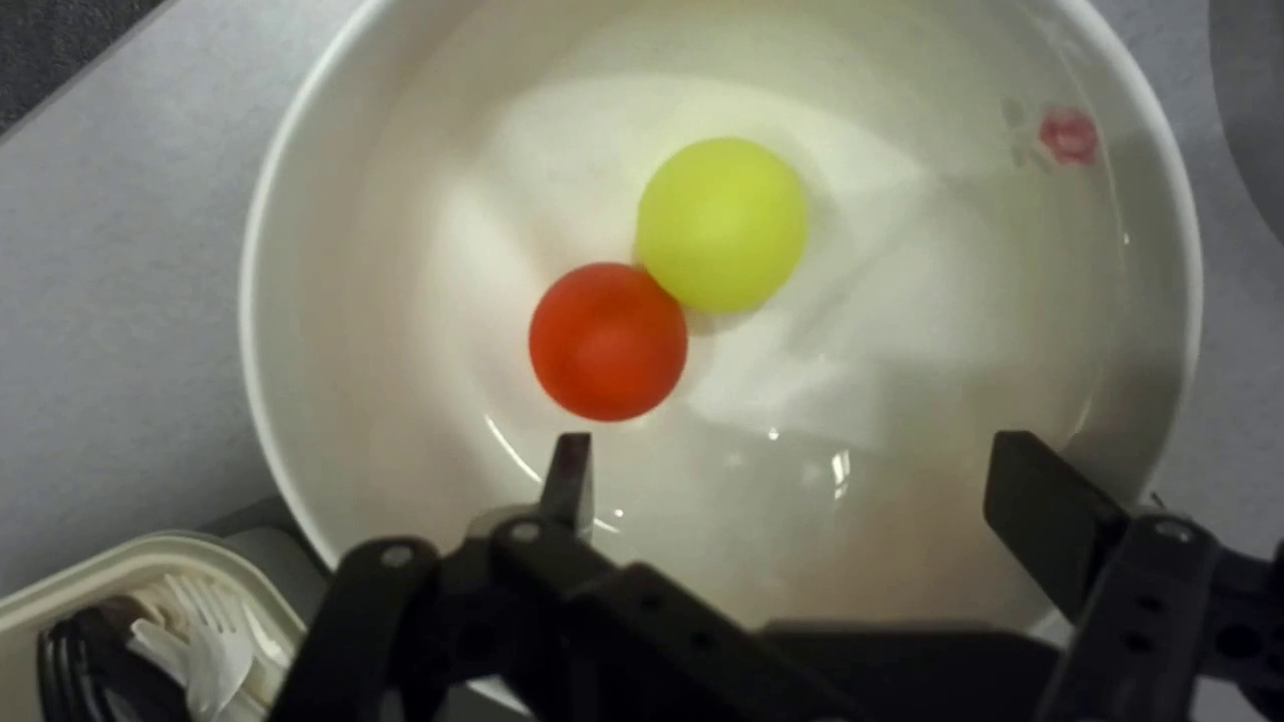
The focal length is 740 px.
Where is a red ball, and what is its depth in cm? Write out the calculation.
Location: (609, 342)
Edge pixels: (551, 287), (663, 400)
Apparent span = sqrt((663 - 551)^2 + (400 - 287)^2) = 159 px
Actual span: about 4.0 cm
Distance = focal length * actual span / apparent span = 740 * 4.0 / 159 = 18.6 cm
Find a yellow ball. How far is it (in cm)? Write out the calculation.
Location: (722, 226)
Edge pixels: (673, 297), (771, 151)
Apparent span = sqrt((771 - 673)^2 + (297 - 151)^2) = 176 px
Actual span: about 4.1 cm
Distance = focal length * actual span / apparent span = 740 * 4.1 / 176 = 17.2 cm
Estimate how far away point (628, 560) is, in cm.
21.1
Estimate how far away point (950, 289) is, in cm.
18.2
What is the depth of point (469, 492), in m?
0.200
